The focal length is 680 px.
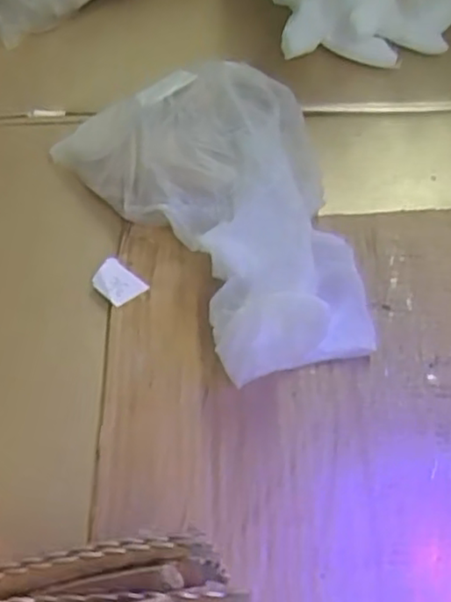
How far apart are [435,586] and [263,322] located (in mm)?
142

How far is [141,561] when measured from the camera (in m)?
0.26

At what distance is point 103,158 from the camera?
42.2cm

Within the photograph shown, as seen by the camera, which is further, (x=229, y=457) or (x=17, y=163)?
(x=17, y=163)

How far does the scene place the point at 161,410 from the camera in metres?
0.36

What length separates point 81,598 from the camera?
0.834 ft

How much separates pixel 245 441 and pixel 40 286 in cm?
15.9

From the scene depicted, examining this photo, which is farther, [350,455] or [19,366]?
[19,366]

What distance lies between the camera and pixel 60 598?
9.98 inches

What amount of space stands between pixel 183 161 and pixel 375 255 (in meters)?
0.13

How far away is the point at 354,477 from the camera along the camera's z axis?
1.139 ft

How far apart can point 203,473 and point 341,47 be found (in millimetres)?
320

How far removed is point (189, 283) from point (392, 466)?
0.481 feet

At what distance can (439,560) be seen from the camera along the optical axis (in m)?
0.33

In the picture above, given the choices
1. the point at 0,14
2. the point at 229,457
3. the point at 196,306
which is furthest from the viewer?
the point at 0,14

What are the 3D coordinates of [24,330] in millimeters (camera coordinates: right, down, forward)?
(-124, 17, 426)

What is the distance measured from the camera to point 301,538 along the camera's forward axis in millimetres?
334

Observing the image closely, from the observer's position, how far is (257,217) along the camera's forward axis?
1.224ft

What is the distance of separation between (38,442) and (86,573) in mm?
184

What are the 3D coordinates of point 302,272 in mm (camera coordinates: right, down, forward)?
(39, -15, 348)

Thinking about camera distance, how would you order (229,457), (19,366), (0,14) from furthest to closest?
(0,14) → (19,366) → (229,457)

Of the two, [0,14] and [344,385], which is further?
[0,14]

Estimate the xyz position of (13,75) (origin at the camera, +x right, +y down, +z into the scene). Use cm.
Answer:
(-19.8, -21.1, 62.1)
